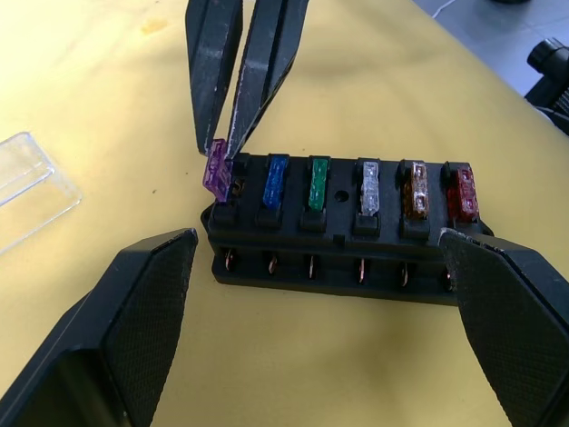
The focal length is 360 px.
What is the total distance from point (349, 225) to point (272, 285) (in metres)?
0.037

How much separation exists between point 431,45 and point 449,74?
0.098 ft

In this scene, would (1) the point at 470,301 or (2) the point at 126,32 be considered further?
(2) the point at 126,32

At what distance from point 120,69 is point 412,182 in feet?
0.662

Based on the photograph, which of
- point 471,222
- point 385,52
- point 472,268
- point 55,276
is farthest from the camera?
point 385,52

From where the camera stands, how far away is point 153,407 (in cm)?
7.2

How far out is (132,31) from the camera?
25.5 centimetres

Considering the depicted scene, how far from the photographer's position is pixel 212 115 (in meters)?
0.113

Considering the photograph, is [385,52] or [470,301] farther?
[385,52]

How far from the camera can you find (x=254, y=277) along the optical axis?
0.428ft

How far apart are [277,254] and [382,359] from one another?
4.9 cm

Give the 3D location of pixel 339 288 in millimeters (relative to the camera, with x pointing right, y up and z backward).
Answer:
(19, -26, -126)

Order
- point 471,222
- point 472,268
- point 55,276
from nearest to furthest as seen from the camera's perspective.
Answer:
point 472,268 → point 471,222 → point 55,276

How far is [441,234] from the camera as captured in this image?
0.329 feet

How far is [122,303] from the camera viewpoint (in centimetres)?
6.2

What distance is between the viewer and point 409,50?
0.213 metres

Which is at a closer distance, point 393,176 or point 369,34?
point 393,176

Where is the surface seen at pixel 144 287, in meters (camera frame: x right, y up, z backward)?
(-0.027, -0.014, -0.069)

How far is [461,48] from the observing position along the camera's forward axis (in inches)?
8.25

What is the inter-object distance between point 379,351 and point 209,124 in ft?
0.305

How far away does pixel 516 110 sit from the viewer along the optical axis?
0.583ft

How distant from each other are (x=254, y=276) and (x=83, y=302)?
7.2 cm

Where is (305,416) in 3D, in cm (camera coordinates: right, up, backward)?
(0.6, -6.3, -11.0)
